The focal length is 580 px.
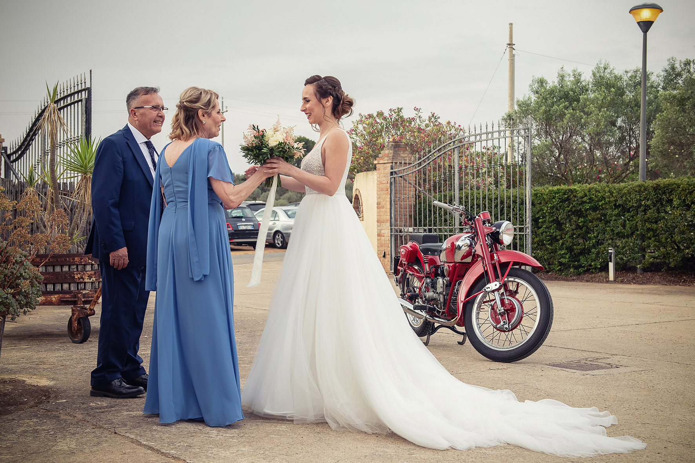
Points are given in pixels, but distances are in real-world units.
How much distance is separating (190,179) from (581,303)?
708cm

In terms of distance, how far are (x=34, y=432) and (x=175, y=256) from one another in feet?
3.95

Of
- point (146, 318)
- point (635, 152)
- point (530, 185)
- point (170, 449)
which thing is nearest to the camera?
point (170, 449)

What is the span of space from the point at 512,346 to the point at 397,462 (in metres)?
2.68

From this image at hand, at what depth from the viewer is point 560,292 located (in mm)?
10133

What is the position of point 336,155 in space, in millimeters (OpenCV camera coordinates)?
(-74, -499, 3838)

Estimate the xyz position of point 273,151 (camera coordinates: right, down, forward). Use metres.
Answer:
(-0.46, -0.50, 3.64)

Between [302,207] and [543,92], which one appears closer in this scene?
[302,207]

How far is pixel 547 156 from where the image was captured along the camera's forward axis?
2147cm

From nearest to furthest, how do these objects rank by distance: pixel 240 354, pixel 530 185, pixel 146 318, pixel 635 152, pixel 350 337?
1. pixel 350 337
2. pixel 240 354
3. pixel 146 318
4. pixel 530 185
5. pixel 635 152

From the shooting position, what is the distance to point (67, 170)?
26.4 ft

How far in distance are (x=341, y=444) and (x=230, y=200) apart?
148 centimetres

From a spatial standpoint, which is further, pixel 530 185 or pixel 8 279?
pixel 530 185

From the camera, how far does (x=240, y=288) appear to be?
1143 cm

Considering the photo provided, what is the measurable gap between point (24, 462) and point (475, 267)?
383 centimetres

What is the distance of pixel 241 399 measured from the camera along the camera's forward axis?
3.59 metres

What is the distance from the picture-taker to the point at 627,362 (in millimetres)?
4977

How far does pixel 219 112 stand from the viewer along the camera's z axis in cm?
361

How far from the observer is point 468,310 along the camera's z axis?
5.29 m

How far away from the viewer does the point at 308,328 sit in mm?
3619

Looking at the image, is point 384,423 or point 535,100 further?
point 535,100

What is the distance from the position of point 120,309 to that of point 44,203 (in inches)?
253

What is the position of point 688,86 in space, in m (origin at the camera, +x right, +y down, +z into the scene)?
(12.61, -5.39, 21.56)
